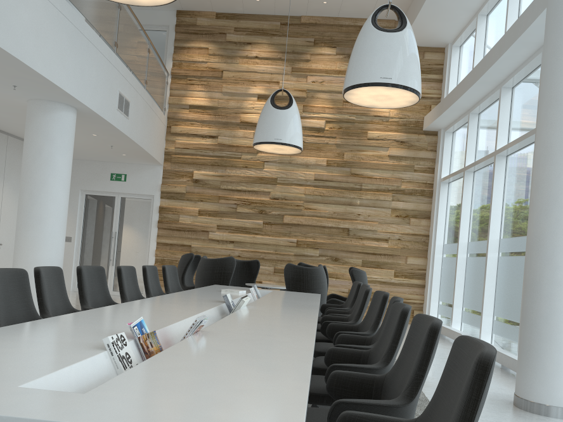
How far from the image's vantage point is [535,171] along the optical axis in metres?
5.26

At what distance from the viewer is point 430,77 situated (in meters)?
12.6

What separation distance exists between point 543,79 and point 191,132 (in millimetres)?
8995

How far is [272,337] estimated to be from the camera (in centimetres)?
310

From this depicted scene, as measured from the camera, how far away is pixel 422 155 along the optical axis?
40.9 ft

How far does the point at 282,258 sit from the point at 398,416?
10.3 m

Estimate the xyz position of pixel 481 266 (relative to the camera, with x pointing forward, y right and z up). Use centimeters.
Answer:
(953, 343, -95)

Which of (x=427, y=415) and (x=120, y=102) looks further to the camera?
(x=120, y=102)

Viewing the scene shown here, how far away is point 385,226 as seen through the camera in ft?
40.8

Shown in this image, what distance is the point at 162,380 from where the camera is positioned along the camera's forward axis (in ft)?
6.10

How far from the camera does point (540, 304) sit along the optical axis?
4.96 metres

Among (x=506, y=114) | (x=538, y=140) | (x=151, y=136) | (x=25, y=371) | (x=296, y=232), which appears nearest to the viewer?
(x=25, y=371)

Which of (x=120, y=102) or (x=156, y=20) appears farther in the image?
(x=156, y=20)

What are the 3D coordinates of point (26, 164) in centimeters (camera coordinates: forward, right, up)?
(797, -354, 64)

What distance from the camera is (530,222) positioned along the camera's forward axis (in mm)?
5250

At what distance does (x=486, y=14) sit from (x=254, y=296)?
7426mm

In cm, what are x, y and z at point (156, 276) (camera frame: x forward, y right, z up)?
(680, -152, -80)

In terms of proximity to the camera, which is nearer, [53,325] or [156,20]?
[53,325]

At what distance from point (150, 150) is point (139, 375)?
10.3m

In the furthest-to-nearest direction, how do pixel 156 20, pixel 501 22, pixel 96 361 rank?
pixel 156 20 > pixel 501 22 > pixel 96 361

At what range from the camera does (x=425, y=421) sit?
1.92 meters

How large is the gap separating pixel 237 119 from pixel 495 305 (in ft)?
23.3

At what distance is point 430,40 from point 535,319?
28.7 feet
